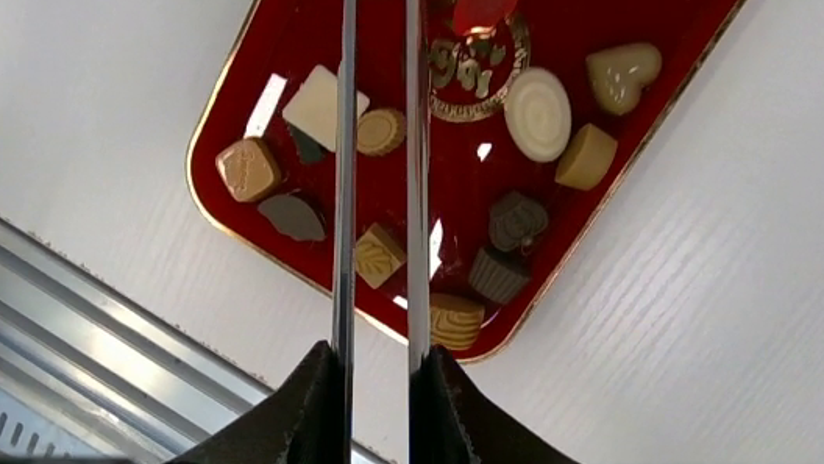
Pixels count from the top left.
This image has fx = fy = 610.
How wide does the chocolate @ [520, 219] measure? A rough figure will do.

1 in

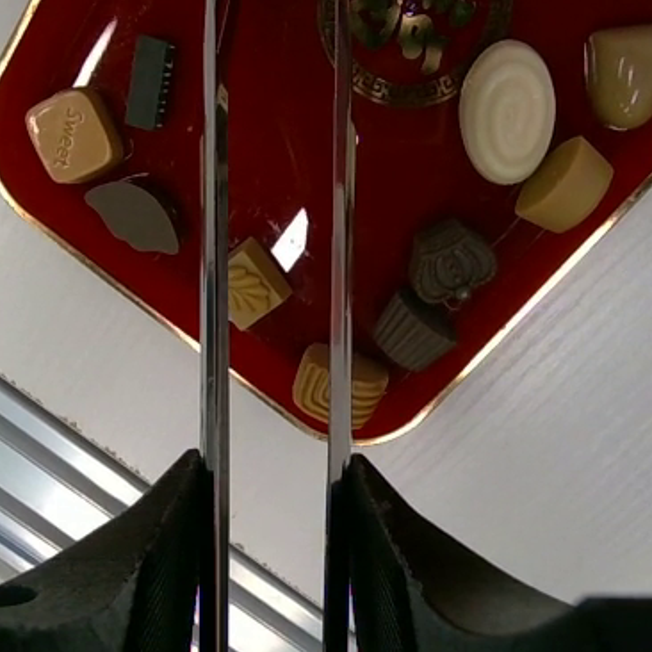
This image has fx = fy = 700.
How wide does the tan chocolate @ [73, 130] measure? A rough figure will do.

1 in

